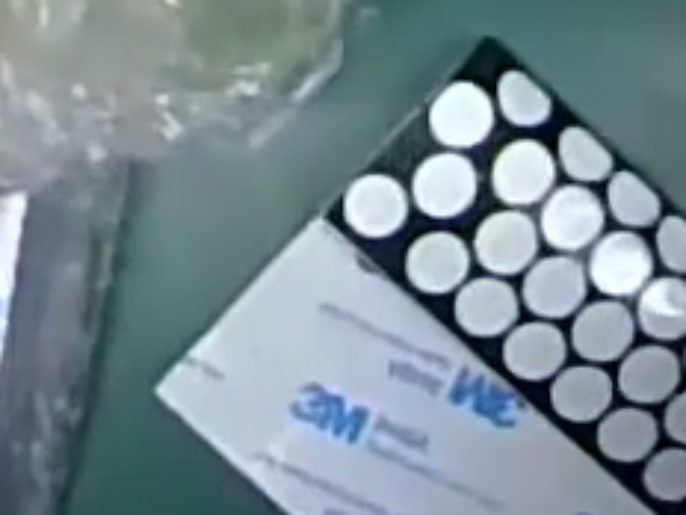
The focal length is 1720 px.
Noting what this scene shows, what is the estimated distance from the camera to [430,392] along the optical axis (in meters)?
0.29

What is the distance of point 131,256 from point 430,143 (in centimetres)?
5.7

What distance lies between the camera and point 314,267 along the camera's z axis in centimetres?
28.3

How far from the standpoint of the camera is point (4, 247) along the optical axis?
9.84 inches

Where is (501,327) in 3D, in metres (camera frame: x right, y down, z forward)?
(0.025, 0.011, 0.273)

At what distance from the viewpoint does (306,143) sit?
0.29 meters

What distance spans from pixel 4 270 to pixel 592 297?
0.09 metres

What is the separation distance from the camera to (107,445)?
0.30m

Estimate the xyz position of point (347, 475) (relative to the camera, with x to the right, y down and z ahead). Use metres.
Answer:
(0.001, 0.036, 0.290)

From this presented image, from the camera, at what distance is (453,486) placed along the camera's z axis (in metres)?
0.29

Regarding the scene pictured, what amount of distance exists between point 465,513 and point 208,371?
0.161 feet

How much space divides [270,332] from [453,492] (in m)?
0.04

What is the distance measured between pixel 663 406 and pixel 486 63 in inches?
2.47

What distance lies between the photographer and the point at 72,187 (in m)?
0.26

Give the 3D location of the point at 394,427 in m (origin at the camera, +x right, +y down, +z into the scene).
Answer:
(0.009, 0.029, 0.289)

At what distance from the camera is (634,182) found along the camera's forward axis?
27.2 cm

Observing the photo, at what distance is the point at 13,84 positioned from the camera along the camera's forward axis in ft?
0.73
